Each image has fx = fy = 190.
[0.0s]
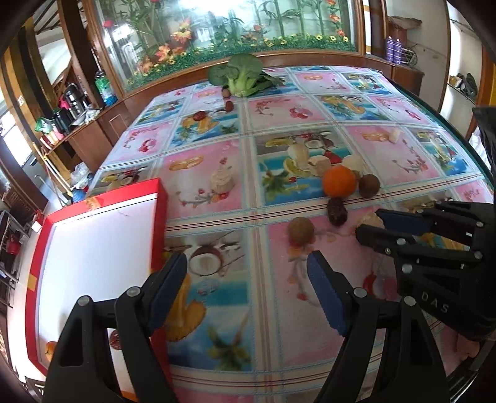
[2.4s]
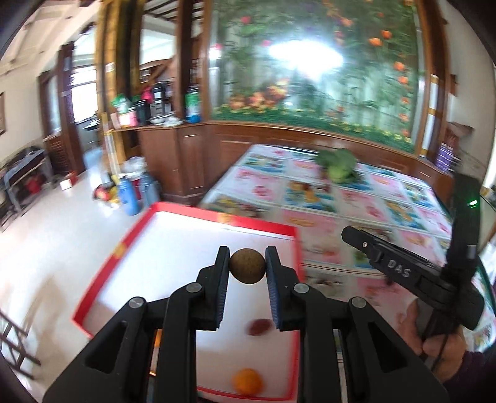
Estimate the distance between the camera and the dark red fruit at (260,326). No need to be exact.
~0.19 m.

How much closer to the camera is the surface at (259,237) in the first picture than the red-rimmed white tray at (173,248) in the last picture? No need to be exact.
0.11 m.

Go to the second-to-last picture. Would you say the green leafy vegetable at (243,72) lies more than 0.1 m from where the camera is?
Yep.

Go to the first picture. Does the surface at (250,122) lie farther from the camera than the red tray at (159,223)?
Yep.

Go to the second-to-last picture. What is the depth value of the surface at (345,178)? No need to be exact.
~0.16 m.

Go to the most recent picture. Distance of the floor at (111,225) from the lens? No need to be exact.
~1.42 m.

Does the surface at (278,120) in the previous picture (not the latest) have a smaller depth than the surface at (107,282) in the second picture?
Nope.

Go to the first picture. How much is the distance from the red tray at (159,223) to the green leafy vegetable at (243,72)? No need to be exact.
~0.35 m.

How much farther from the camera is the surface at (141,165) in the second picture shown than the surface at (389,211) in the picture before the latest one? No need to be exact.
1.49 m.

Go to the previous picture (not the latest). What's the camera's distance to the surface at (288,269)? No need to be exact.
~0.15 m.

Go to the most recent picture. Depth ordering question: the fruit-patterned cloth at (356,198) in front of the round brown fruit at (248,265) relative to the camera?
Nope.

